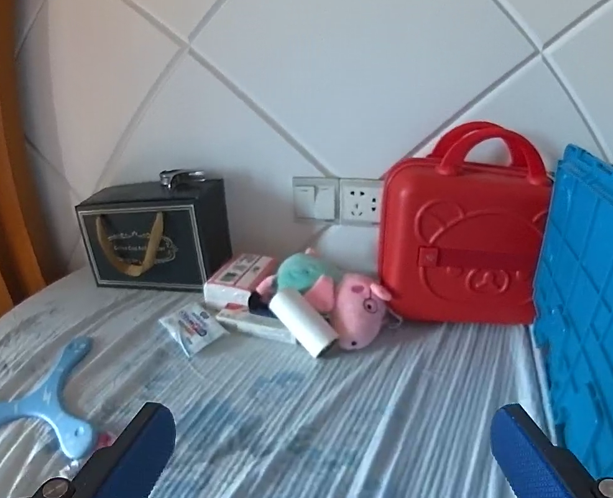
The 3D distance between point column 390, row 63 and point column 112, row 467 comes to 62.0cm.
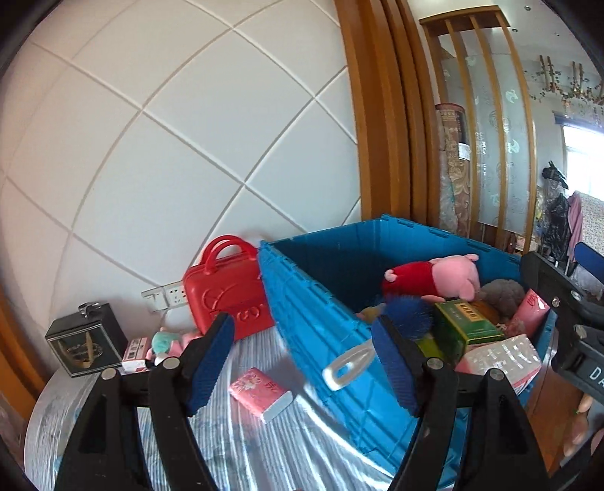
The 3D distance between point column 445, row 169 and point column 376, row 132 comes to 56.4cm.
